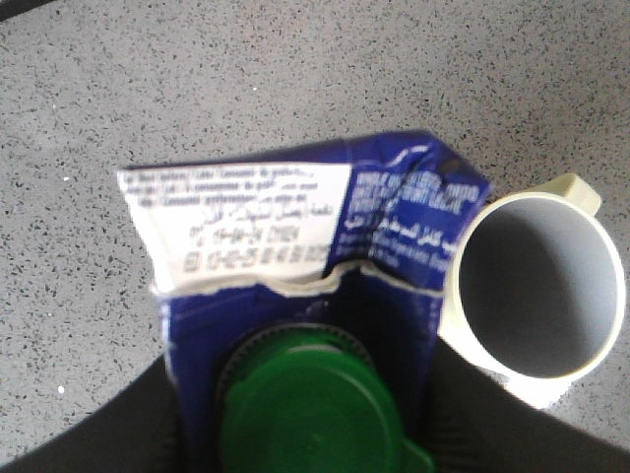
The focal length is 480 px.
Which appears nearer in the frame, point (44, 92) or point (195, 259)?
point (195, 259)

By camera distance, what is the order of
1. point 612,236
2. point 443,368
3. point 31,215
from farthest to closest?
point 612,236
point 31,215
point 443,368

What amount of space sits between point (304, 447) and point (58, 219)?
9.94 inches

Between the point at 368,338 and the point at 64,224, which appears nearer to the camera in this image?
the point at 368,338

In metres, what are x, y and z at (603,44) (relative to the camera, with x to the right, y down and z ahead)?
(0.210, -0.124, 0.355)

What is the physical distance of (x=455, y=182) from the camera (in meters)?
0.08

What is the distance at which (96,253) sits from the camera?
280mm

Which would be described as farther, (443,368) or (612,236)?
(612,236)

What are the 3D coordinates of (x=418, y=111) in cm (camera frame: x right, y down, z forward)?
(7.0, -7.0, 32.8)

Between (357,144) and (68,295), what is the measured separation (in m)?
0.25

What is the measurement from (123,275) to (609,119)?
34.2 cm

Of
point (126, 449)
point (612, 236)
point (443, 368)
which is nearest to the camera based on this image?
point (126, 449)

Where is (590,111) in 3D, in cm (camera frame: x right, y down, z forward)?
(19.4, -7.3, 34.5)

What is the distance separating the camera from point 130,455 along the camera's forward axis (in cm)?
6.5

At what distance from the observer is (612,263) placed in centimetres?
22.3

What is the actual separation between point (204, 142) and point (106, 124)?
0.06m

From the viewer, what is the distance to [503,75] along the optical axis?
1.116 ft

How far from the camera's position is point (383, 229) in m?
0.09

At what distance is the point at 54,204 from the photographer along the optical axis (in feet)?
0.92

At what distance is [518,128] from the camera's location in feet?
1.10

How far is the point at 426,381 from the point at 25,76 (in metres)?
0.30

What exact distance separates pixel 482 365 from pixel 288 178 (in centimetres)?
18.4

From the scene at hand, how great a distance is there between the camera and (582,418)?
1.004 feet
